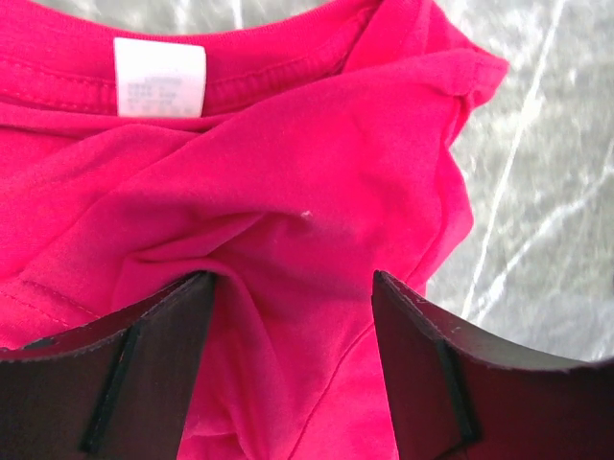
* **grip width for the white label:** 0.028 m.
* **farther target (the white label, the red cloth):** The red cloth.
